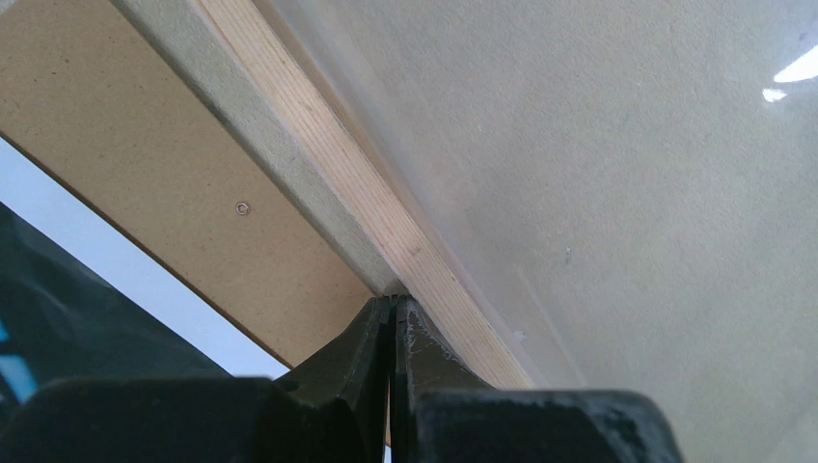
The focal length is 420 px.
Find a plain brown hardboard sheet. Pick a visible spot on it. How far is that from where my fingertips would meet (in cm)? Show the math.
Where the fingertips would meet: pixel (393, 305), depth ≈ 14.8 cm
Plain brown hardboard sheet: pixel (103, 116), depth ≈ 13.1 cm
Ahead = object depth - fingertip depth = 13.1 - 14.8 = -1.7 cm
Right of the fingertips ≈ -9.2 cm
Down from the fingertips ≈ -6.3 cm
Total distance = √(ahead² + right² + down²) = √((-1.7)² + (-9.2)² + (-6.3)²) = 11.3 cm
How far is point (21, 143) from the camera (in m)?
0.130
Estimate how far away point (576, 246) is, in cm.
15.8
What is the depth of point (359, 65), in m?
0.139
